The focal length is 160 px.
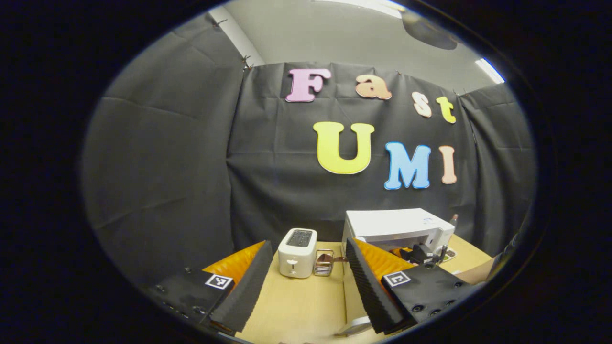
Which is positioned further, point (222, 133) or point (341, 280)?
point (222, 133)

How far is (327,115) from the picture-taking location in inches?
32.55

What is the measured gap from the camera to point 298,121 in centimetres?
82.4

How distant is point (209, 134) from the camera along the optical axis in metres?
0.619

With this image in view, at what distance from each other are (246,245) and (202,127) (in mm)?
829

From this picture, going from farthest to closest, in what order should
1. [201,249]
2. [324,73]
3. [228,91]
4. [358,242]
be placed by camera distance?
[324,73] > [228,91] > [201,249] > [358,242]

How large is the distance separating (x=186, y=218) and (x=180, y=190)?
14.3 cm

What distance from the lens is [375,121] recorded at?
0.809 metres

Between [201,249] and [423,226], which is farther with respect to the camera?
[201,249]

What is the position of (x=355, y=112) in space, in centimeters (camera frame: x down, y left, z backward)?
(-43.4, -29.6, -81.9)

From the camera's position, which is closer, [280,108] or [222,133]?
[222,133]

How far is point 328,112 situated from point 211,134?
2.182 feet

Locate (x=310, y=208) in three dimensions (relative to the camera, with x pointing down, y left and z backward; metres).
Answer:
(0.203, -0.019, -0.801)

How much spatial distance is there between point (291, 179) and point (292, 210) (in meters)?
0.192

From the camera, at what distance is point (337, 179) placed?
2.619 ft

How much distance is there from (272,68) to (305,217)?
1144mm

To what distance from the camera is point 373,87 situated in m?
0.803

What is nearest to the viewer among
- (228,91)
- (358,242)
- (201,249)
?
(358,242)

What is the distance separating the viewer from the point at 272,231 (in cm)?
82.8

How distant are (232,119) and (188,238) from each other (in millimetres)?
764

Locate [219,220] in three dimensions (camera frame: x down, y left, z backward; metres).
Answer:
(0.271, 0.465, -0.689)

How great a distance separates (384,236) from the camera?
1.346 feet

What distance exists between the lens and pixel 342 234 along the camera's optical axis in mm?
806
